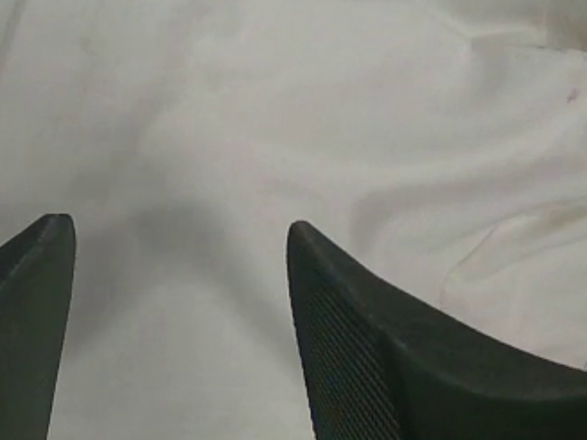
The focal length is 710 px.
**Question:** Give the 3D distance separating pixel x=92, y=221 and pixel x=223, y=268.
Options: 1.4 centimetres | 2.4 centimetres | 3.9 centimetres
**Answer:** 3.9 centimetres

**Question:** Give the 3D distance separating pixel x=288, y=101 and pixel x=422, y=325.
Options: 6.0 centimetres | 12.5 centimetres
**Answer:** 12.5 centimetres

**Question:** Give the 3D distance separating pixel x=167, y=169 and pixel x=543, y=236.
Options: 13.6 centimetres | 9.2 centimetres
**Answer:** 13.6 centimetres

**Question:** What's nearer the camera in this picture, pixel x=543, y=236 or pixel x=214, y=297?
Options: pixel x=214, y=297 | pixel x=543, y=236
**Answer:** pixel x=214, y=297

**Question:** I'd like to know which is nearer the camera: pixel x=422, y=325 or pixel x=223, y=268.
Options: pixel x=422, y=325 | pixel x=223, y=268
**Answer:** pixel x=422, y=325

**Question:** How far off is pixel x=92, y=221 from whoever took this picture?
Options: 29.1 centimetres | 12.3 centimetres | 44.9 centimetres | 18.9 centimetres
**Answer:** 18.9 centimetres

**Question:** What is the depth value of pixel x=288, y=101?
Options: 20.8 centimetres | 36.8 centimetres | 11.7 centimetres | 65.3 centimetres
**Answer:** 20.8 centimetres

